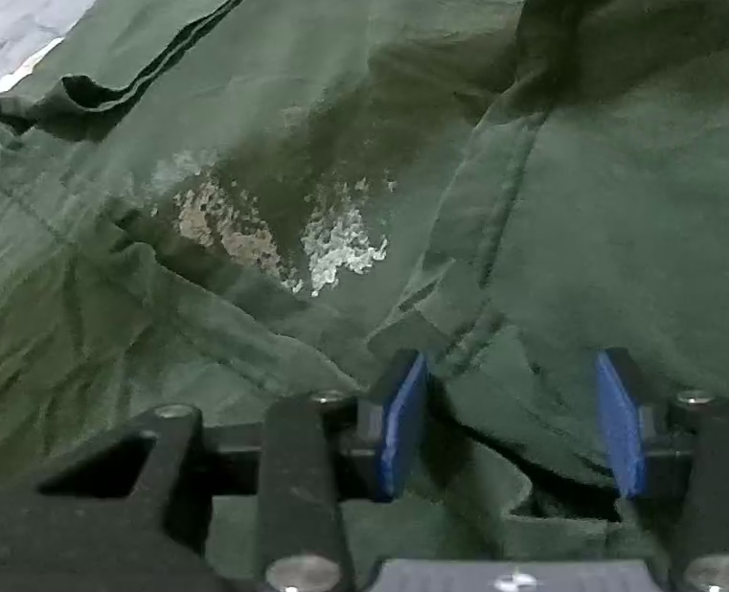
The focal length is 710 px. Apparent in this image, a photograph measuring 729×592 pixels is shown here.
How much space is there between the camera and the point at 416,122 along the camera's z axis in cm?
25.7

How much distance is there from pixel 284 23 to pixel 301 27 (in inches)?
0.54

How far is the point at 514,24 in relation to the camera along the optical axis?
0.271 metres

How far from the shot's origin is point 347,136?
0.270 meters

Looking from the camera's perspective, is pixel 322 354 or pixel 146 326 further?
pixel 146 326

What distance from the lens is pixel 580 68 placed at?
0.182 m

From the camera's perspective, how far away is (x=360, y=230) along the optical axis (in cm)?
23.4

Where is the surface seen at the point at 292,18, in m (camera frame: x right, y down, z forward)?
(-0.041, -0.139, 0.346)

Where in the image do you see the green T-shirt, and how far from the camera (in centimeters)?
[292, 130], 28.7 centimeters

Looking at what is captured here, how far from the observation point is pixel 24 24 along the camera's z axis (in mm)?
534

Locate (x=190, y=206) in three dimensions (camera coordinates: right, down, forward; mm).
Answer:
(-72, -35, 285)

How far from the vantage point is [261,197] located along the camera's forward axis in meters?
0.268

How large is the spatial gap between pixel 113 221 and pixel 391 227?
13.6 centimetres

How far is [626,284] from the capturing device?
0.485ft

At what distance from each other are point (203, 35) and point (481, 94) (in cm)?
18.1

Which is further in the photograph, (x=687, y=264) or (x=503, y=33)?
(x=503, y=33)

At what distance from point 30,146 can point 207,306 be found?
19.9 cm

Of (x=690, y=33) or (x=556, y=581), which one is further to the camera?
(x=690, y=33)
